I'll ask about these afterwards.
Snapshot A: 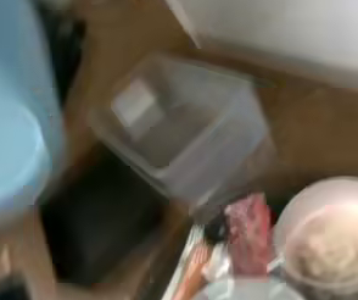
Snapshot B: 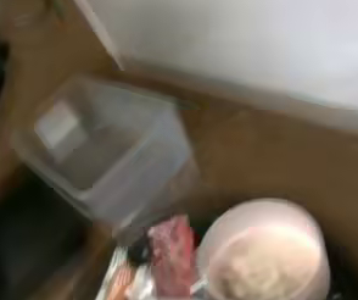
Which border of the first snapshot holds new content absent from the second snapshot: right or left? left
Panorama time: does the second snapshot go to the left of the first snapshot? no
